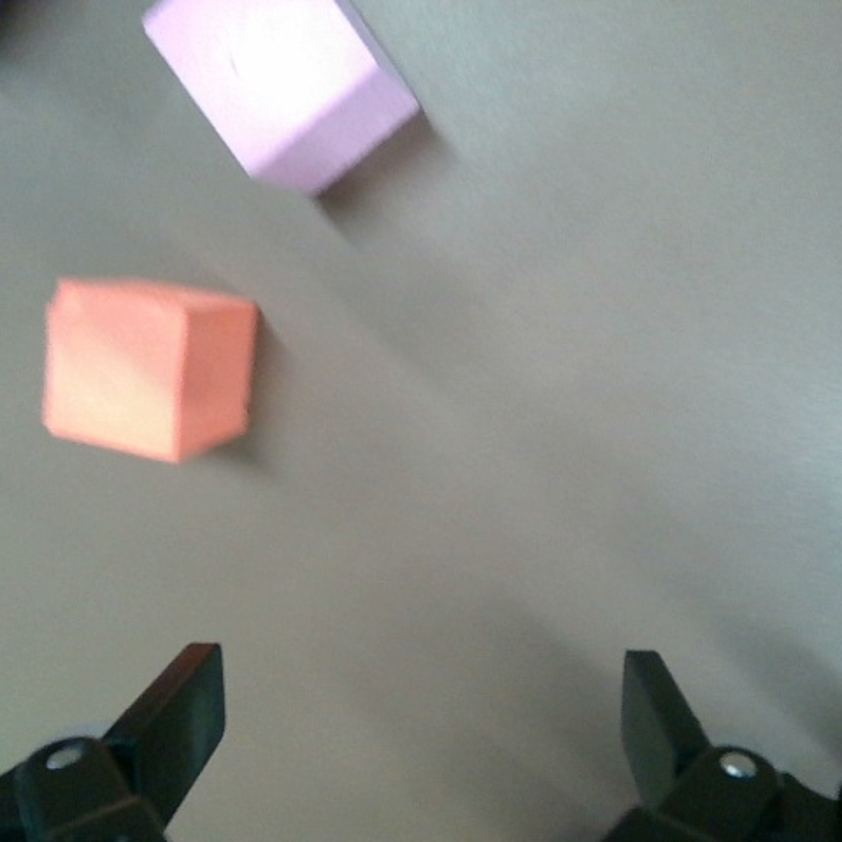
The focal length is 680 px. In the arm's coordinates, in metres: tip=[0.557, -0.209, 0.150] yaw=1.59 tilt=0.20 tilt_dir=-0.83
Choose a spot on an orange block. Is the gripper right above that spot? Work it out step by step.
Orange block: at (148, 369)
Where the gripper would land: (494, 490)
Error right in the picture ~ -0.129 m
Error up in the picture ~ 0.063 m
Picture right, in the arm's axes = (cos(yaw), sin(yaw)) = (cos(1.59), sin(1.59)) = (-0.019, 1.000)
Picture up, in the arm's axes = (-sin(yaw), cos(yaw)) = (-1.000, -0.019)
Move = error right * picture right + error up * picture up = -0.129 * (-0.019, 1.000) + 0.063 * (-1.000, -0.019) = (-0.061, -0.130) m
New position = tip + move = (0.557, -0.209) + (-0.061, -0.130) = (0.496, -0.339) m
Length of the move = sqrt((-0.061)**2 + (-0.130)**2) = 0.144 m
Lined up (within 0.02 m)? 0.144 >= 0.02, so no
